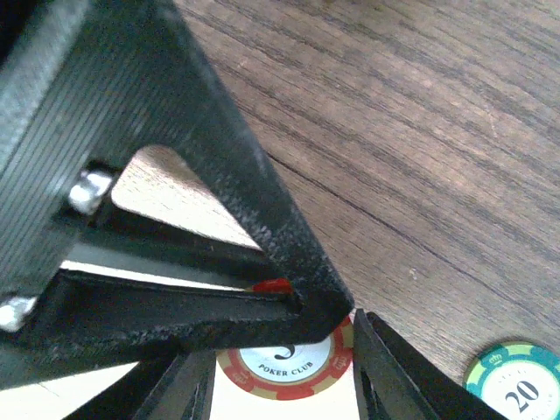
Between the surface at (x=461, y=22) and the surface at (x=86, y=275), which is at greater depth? The surface at (x=461, y=22).
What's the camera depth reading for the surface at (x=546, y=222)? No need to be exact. 0.13 meters.
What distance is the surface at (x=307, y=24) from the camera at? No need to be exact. 0.13 meters.
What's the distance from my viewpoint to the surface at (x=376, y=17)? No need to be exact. 0.13 meters.
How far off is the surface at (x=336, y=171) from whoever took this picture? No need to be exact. 0.13 meters.
